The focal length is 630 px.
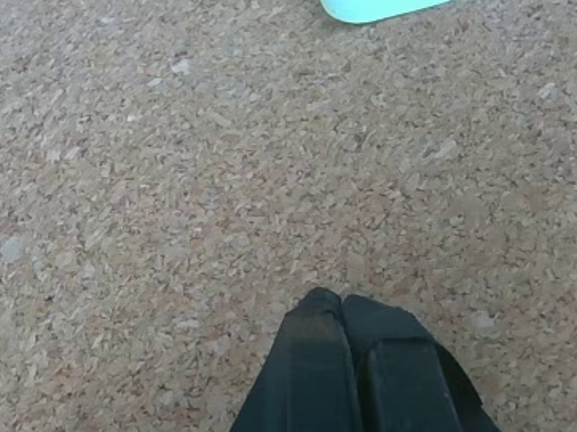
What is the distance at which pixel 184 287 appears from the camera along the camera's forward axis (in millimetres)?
112

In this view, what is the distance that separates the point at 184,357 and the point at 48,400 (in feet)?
0.08

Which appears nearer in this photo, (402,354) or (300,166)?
(402,354)

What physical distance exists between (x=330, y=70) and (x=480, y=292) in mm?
59

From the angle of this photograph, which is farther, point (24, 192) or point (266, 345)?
point (24, 192)

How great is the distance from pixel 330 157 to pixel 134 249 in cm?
4.2

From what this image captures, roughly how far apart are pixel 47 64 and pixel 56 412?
84 mm

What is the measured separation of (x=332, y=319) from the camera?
3.46 inches

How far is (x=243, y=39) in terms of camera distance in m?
0.15

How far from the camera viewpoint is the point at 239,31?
0.15 m

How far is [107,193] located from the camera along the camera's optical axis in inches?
4.93

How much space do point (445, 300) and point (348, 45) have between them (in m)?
0.06

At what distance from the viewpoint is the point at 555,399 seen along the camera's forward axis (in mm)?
94

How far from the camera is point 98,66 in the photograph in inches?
5.74

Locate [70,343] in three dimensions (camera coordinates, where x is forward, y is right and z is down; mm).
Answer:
(108, -38, 22)

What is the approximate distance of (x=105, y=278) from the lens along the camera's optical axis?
114mm

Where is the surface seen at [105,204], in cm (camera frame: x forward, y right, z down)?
(12.4, -3.6, -0.2)

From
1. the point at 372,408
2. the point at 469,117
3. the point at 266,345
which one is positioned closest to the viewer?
the point at 372,408

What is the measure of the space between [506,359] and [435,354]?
0.086 feet

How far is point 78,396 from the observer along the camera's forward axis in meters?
0.10

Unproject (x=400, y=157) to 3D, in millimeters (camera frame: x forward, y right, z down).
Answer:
(123, 22, -11)

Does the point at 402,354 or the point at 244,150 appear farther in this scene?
the point at 244,150

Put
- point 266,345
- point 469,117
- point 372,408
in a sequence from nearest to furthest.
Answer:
point 372,408 < point 266,345 < point 469,117
